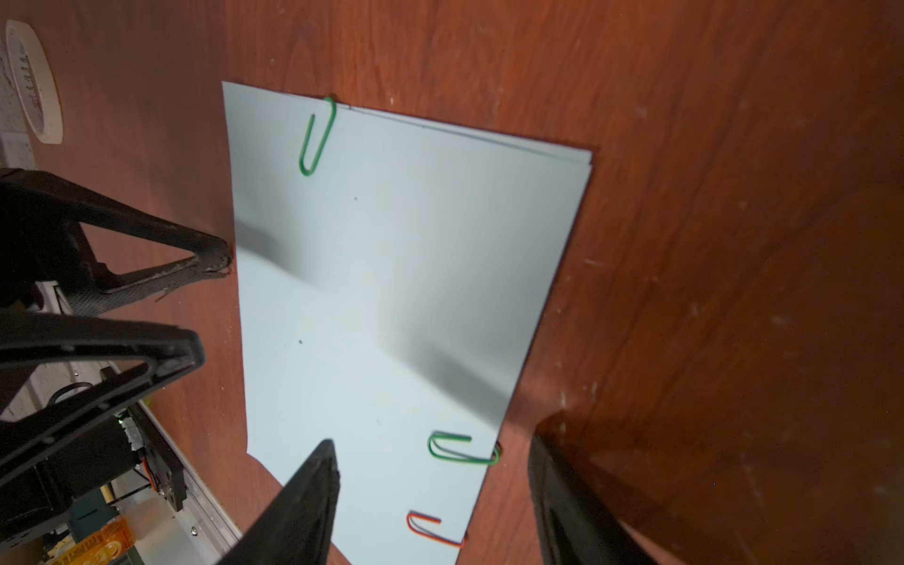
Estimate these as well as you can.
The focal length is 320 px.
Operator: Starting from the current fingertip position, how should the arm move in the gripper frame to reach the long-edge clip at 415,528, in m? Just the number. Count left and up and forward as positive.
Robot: 0.009, -0.062, 0.014
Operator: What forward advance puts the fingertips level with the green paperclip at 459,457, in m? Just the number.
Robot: 0.011
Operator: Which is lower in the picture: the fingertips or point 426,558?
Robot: point 426,558
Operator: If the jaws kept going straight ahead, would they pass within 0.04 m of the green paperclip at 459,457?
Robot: yep
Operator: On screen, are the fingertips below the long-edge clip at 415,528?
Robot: nope
